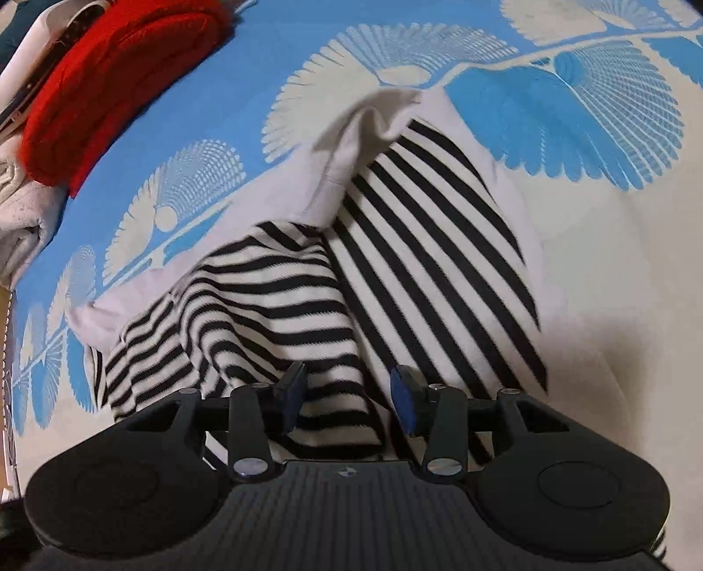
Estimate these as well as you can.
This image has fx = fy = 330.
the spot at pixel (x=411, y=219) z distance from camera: 197 mm
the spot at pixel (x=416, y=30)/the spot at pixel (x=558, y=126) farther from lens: The spot at pixel (x=416, y=30)
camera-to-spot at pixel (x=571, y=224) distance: 155 mm
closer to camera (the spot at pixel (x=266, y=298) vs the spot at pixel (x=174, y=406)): The spot at pixel (x=174, y=406)
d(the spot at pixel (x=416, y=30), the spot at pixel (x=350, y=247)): 271 mm
